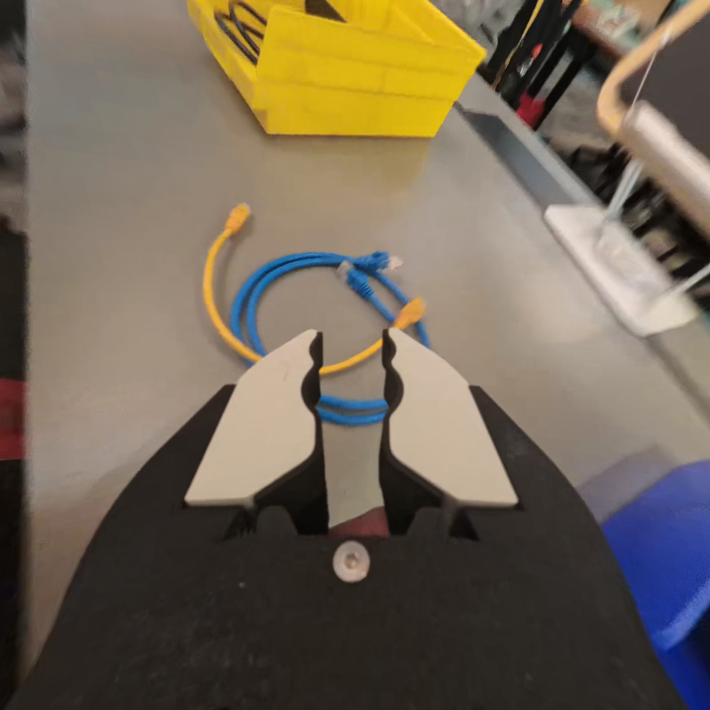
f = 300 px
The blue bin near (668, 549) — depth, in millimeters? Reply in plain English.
Measured from the camera, the blue bin near (668, 549) is 156 mm away.
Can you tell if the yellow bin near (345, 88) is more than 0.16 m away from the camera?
yes
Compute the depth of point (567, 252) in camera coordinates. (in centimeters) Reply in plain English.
Point (567, 252) has a depth from the camera of 41.6 cm.
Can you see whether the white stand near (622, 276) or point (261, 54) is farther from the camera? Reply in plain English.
From the camera's viewpoint, the farther of the white stand near (622, 276) and point (261, 54) is the white stand near (622, 276).
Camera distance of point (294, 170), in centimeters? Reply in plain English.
From the lens, point (294, 170) is about 32.1 cm away.
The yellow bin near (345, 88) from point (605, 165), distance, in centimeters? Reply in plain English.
As the crow flies, the yellow bin near (345, 88) to point (605, 165) is 303.2 cm.
